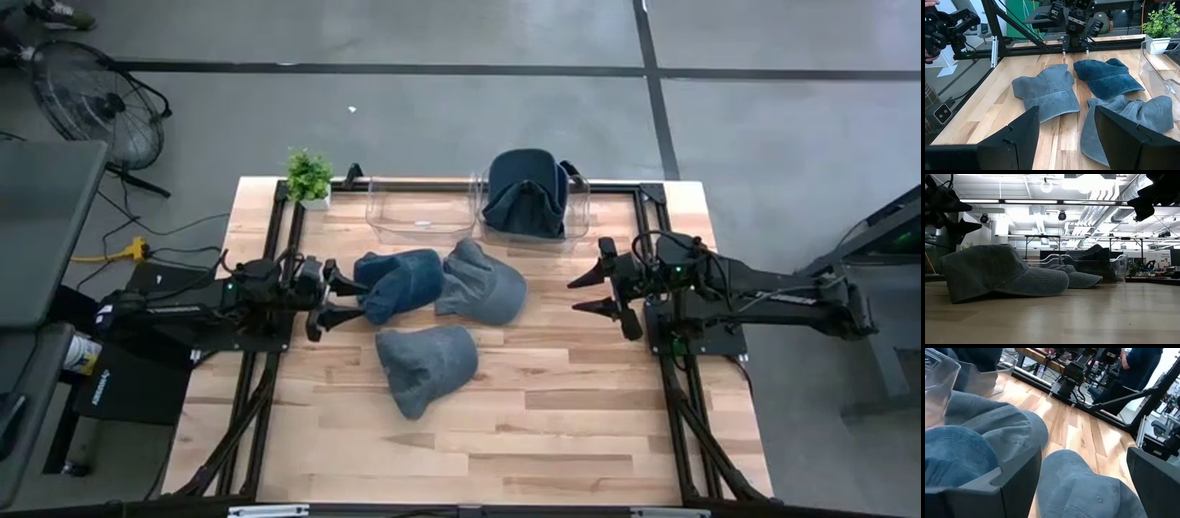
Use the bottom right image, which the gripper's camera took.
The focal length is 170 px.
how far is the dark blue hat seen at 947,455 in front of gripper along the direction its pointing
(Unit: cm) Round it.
9
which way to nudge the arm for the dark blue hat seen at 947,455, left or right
left
